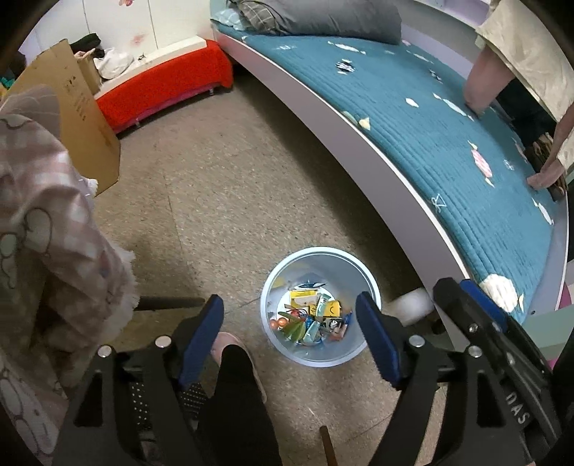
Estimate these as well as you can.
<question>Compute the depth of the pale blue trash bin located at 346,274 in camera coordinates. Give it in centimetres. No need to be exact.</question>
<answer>51 cm</answer>
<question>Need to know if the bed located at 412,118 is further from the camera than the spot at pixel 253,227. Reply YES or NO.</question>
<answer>NO</answer>
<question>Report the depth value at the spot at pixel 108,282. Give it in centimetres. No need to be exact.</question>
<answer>17 cm</answer>
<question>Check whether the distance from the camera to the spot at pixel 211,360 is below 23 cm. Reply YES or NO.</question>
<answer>NO</answer>
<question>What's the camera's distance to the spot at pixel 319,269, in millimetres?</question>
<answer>542 mm</answer>
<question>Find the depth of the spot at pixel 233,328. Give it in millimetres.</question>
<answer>625 mm</answer>
